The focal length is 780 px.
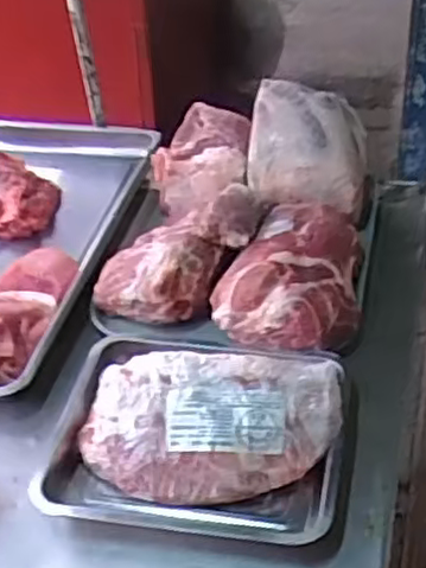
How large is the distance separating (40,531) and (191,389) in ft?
0.688

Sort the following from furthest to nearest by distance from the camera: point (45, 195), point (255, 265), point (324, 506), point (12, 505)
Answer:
point (45, 195) → point (255, 265) → point (12, 505) → point (324, 506)

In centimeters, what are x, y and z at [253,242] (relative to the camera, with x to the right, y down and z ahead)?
(5.2, -5.0, 99.2)

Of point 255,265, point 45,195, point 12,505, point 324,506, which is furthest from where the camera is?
point 45,195

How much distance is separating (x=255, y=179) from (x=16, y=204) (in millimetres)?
361

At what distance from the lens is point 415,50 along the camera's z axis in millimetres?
1840

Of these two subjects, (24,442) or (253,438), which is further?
(24,442)

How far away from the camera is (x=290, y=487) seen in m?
0.799

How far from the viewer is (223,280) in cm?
94.6

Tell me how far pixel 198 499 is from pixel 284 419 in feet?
0.391

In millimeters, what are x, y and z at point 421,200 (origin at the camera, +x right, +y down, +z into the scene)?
(323, -127, 1201)

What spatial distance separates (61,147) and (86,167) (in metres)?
0.050

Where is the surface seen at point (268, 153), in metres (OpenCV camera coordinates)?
(0.079, -0.177, 1.099)

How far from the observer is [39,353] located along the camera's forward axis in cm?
92.8

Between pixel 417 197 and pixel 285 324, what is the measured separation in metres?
0.439

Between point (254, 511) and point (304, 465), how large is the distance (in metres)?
0.072

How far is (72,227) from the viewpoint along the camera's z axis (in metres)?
1.202

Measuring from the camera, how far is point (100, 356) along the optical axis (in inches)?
35.97

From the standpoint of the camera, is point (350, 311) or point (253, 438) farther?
point (350, 311)

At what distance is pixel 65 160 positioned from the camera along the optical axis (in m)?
1.324

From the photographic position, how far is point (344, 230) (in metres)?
1.037

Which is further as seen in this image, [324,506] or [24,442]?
[24,442]

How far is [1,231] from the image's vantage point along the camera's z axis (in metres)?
1.173
